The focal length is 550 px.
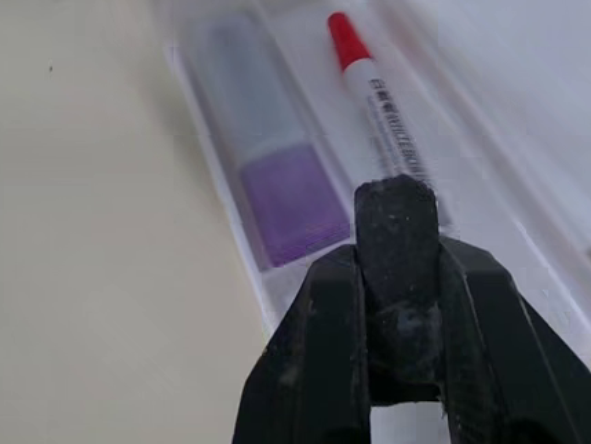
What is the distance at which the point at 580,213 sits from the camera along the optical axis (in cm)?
15.9

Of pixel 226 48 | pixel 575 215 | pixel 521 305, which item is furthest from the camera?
pixel 226 48

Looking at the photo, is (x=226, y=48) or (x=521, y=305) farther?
(x=226, y=48)

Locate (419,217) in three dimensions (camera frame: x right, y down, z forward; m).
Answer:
(0.021, -0.001, 0.090)

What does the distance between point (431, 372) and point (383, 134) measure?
0.377 ft

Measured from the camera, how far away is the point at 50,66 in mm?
226

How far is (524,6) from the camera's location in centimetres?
16.4

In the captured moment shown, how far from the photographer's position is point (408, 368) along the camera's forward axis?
0.08m

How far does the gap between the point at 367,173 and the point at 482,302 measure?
0.12m

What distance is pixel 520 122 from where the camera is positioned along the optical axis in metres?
0.17

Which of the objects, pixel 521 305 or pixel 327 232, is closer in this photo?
pixel 521 305

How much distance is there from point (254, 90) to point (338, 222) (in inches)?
2.54

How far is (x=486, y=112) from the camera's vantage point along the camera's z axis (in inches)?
7.17

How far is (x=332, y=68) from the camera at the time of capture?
0.679 feet

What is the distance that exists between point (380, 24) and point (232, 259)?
113mm

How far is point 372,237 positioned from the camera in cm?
8.9

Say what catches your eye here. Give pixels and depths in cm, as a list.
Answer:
- red marker (378,116): 18.3 cm
- lilac marker (289,203): 16.8 cm

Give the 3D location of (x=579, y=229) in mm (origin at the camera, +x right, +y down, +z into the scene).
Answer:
(87, 2, 160)
